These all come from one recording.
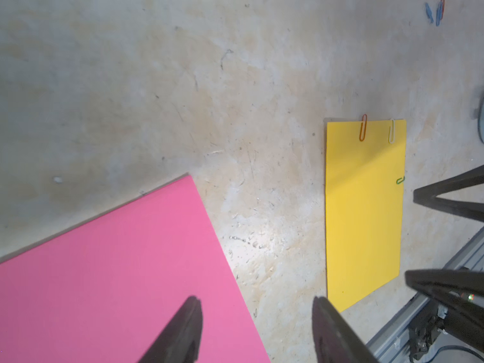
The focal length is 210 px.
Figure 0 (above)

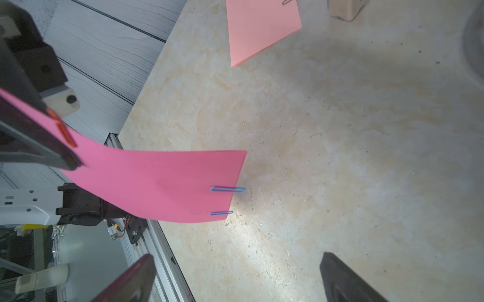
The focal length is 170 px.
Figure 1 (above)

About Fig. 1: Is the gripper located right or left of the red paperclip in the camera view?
right
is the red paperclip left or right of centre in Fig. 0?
right
